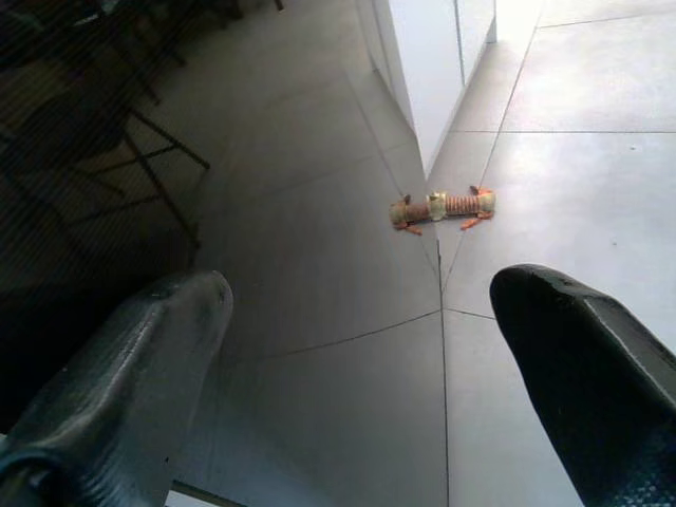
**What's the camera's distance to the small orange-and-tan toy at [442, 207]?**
Approximately 1.074 meters.

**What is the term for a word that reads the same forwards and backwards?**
Such a word is called a palindrome.

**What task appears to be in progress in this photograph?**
A gripper with two dark fingers appears to be approaching a small orange-and-tan object on the floor, possibly to pick it up.

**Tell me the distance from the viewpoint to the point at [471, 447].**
Somewhere near 0.746 meters.

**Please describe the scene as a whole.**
The view looks down past two dark gripper fingers onto a grey tiled floor, where an elongated orange-and-tan object lies near the corner of a white structure. The left side of the scene is in shadow and contains dark furniture with thin legs. The right side is much brighter.

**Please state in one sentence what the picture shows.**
The picture shows two dark gripper fingers above a grey tiled floor on which a small orange-and-tan object lies near the corner of a white structure.

